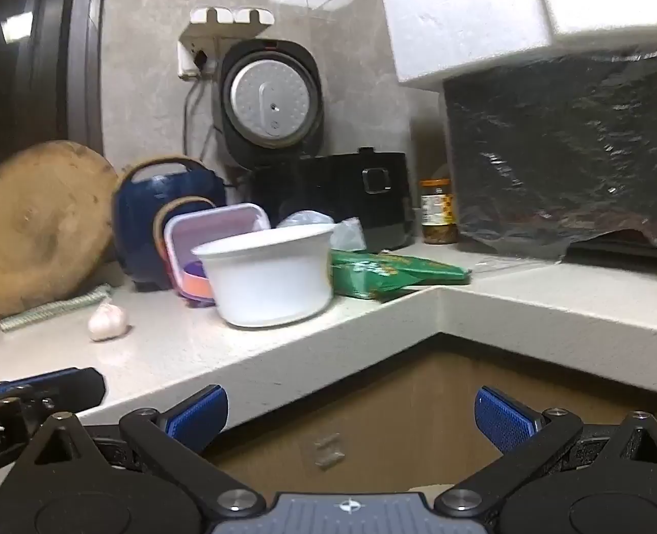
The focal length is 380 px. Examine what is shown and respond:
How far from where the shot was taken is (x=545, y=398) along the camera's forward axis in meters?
0.306

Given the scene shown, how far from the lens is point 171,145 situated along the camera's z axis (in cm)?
77.2

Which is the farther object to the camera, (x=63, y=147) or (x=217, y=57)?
(x=217, y=57)

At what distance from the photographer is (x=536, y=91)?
36.8cm

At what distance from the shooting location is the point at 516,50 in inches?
14.14

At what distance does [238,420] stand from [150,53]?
0.832 meters

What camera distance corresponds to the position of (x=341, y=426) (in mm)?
355

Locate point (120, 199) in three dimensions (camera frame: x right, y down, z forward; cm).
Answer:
(-34.4, -11.6, 55.6)

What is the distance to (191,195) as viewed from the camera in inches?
22.69

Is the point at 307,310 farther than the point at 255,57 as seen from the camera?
No

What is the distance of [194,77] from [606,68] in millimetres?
810

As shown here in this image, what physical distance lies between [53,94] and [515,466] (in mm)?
1040

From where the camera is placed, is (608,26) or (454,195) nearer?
(608,26)

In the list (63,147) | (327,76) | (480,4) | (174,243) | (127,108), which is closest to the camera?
(480,4)

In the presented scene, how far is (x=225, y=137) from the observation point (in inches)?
29.28

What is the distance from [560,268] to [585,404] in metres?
0.178

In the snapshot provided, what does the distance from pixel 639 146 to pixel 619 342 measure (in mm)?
214

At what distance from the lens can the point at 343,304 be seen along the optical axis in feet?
1.257

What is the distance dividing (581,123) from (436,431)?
0.404 meters

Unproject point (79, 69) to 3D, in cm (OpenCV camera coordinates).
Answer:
(-60.8, -49.2, 68.6)

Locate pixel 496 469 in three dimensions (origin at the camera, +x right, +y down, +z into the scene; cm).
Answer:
(3.2, 3.8, 6.0)

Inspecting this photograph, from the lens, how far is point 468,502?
0.051 metres

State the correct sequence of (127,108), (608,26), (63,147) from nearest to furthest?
1. (608,26)
2. (63,147)
3. (127,108)
